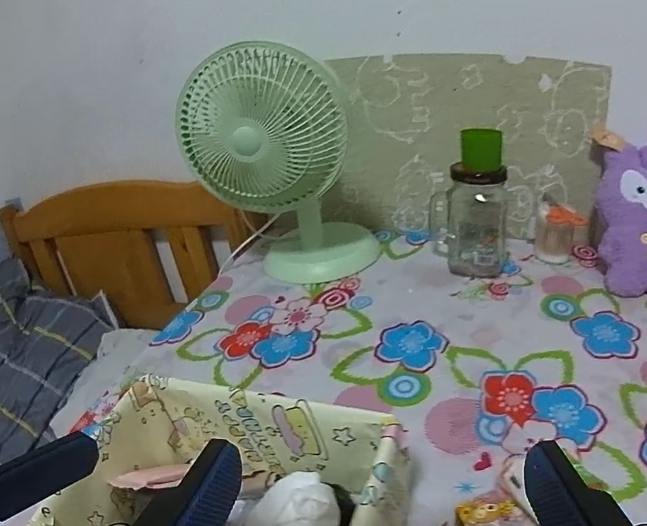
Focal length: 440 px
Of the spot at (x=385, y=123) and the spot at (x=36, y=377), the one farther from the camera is the spot at (x=36, y=377).
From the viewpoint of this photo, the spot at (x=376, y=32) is 583mm away.
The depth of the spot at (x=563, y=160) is 560mm.
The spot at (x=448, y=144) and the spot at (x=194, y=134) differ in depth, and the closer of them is the spot at (x=194, y=134).
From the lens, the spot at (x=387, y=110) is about 635mm away.
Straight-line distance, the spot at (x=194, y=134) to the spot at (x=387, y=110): 294mm.
